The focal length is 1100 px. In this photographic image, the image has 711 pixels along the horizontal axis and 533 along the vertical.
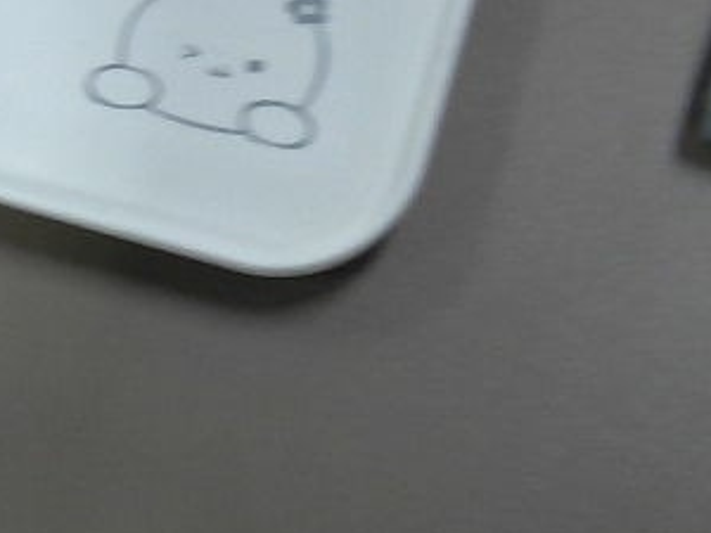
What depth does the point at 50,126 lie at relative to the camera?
10.75 inches

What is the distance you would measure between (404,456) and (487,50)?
4.06 inches

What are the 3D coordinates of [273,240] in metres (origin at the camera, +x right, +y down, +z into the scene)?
(-0.019, -0.006, 0.258)

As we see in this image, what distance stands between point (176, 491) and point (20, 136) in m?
0.100

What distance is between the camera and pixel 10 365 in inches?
10.05

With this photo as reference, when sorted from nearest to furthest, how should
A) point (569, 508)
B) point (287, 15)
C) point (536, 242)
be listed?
point (569, 508)
point (536, 242)
point (287, 15)

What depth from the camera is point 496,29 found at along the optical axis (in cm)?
28.0

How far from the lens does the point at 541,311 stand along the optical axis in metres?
0.255

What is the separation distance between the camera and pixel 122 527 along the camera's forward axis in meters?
0.242

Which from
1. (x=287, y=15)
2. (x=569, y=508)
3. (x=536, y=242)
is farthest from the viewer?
(x=287, y=15)

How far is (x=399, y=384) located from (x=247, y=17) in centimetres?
10.3

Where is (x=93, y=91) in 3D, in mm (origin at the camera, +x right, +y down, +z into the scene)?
(-67, -45, 276)

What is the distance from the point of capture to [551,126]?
0.271 metres

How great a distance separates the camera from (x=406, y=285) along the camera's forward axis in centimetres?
25.8

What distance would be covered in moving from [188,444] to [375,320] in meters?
0.052

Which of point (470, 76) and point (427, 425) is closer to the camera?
point (427, 425)

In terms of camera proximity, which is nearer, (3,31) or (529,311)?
(529,311)

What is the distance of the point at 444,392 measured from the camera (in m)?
0.250

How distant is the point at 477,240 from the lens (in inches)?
10.29

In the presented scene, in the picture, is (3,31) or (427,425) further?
(3,31)

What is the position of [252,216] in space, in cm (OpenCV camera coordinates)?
(-2.5, -1.2, 26.1)

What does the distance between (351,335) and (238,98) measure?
0.068 m
